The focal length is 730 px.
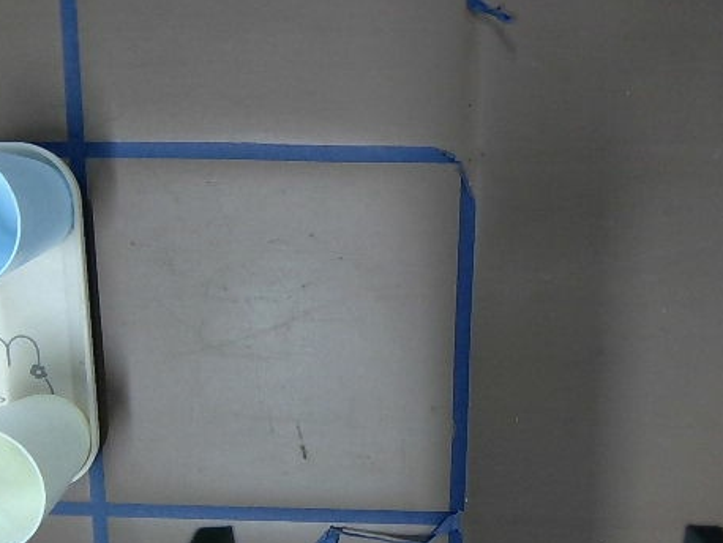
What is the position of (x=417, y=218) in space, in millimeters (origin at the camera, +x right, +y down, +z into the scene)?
(35, -33, 450)

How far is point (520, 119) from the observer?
17.08 inches

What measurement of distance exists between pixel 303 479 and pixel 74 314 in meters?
0.181

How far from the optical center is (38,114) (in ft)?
1.506

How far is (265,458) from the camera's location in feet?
1.596

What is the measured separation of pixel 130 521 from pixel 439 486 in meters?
0.210

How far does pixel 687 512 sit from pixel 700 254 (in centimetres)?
17.2

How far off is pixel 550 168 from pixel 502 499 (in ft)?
0.716

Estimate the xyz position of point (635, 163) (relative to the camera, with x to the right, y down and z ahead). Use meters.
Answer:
(0.165, -0.065, 0.433)

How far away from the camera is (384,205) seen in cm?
45.0

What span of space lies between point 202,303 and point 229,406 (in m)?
0.070

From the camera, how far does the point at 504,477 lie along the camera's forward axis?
47.5cm

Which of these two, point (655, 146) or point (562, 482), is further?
point (562, 482)

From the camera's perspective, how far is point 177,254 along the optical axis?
46.7 cm

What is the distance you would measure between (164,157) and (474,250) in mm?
198

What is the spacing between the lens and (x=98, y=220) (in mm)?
468

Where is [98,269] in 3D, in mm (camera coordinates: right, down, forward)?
(-165, -1, 474)

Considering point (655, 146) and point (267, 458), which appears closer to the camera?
point (655, 146)

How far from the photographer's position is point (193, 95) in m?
0.448

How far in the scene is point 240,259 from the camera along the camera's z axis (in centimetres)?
46.4
